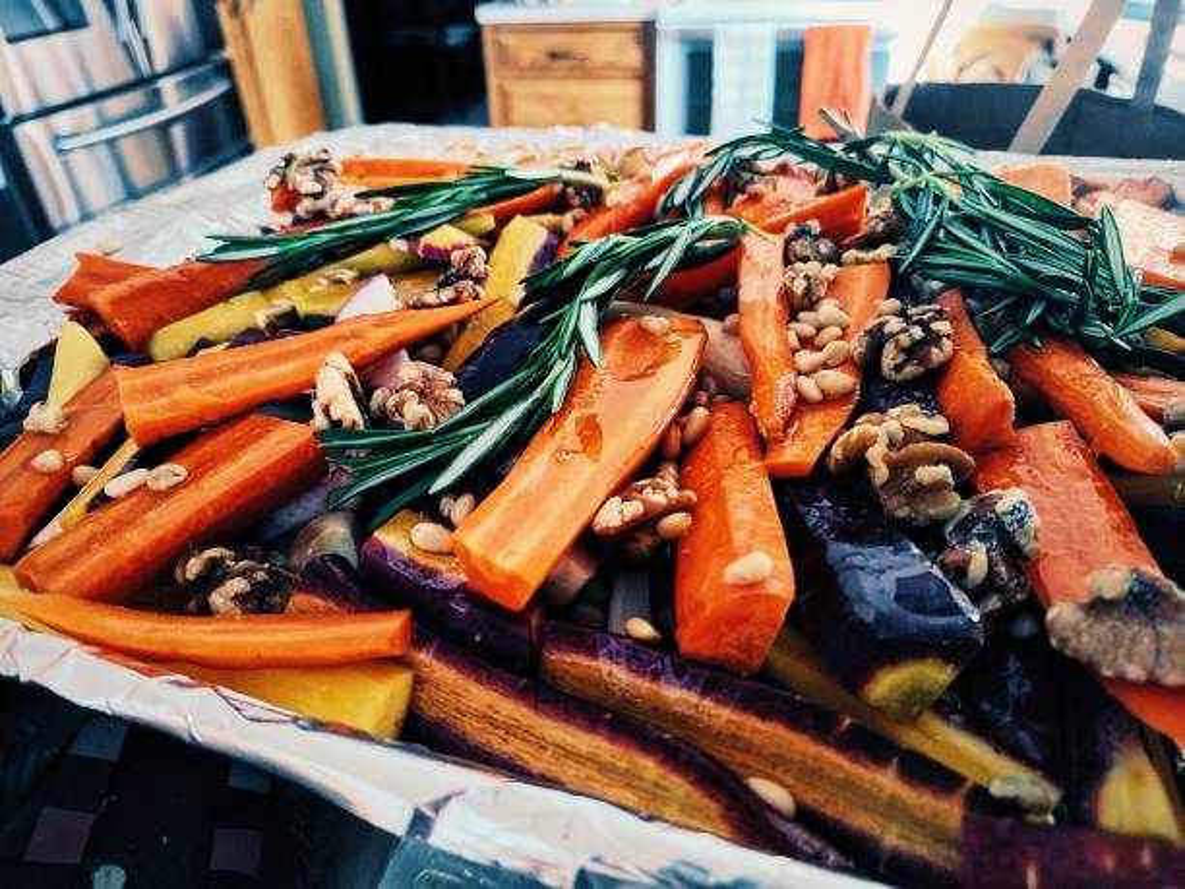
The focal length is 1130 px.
What would the wooden drawer near (570,49) measure tip to tip, in cm?
43 cm, roughly.
Along the viewing direction, how far away is the wooden cabinet near (570,74), in cm?
Depth: 313 cm.
How far into the scene is the wooden drawer near (570,49), counting from the camera, in cm?
I'd estimate 309 cm.
